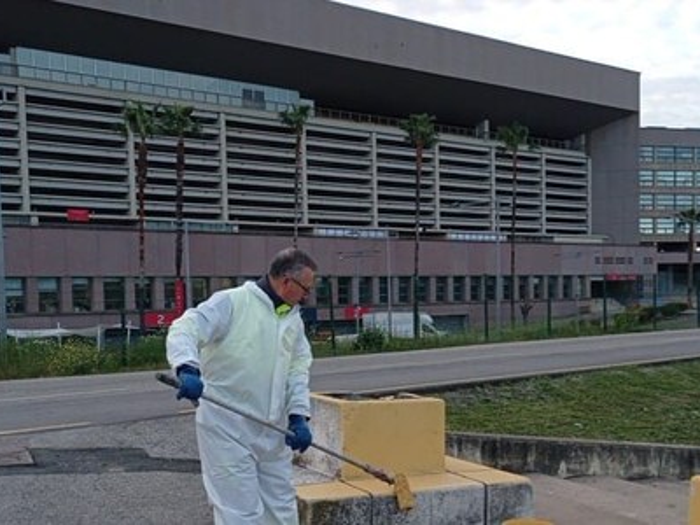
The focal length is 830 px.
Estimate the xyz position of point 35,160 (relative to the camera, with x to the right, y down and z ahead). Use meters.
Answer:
(-19.14, -6.25, 49.50)

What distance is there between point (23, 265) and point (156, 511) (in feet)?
127

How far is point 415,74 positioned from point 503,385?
56.7m

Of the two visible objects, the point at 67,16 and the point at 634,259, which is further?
the point at 634,259

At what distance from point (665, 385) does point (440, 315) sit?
150ft

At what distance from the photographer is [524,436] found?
27.6ft

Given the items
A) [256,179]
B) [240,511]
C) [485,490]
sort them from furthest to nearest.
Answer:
1. [256,179]
2. [485,490]
3. [240,511]

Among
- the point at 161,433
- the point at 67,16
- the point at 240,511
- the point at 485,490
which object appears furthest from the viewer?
the point at 67,16

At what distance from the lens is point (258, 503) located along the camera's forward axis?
4.09m

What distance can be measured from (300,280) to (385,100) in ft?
220

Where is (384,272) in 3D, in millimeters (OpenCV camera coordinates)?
(2355, 669, 58319)

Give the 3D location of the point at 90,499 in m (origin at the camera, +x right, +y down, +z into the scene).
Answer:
(-1.95, 1.78, 6.12)

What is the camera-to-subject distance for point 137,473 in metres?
7.07

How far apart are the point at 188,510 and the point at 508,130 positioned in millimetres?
52861

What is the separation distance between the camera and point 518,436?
8.38 metres

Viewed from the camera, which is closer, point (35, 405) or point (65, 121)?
point (35, 405)

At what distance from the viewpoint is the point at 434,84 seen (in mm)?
68987

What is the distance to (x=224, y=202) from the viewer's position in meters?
57.3

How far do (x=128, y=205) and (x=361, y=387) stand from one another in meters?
42.1

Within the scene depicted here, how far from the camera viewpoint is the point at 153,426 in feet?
32.0

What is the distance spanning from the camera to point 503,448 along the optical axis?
324 inches

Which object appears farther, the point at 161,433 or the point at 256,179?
the point at 256,179

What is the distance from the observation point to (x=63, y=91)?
5070cm
